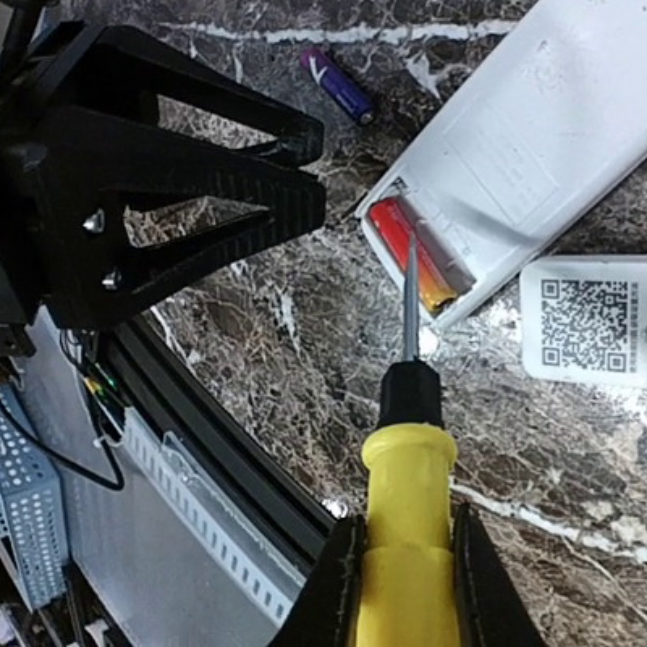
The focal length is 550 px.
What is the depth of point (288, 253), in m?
0.243
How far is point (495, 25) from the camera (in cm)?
17.3
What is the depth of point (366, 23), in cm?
20.3
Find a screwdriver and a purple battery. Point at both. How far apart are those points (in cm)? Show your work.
Screwdriver: pixel (410, 453), depth ≈ 9.8 cm
Purple battery: pixel (316, 63), depth ≈ 20.8 cm
Difference in the image plane ≈ 11.9 cm
Depth difference = 20.8 − 9.8 = 11.0 cm
Total distance = √(difference in the image plane² + depth difference²) = √(11.9² + 11.0²) = 16.2 cm
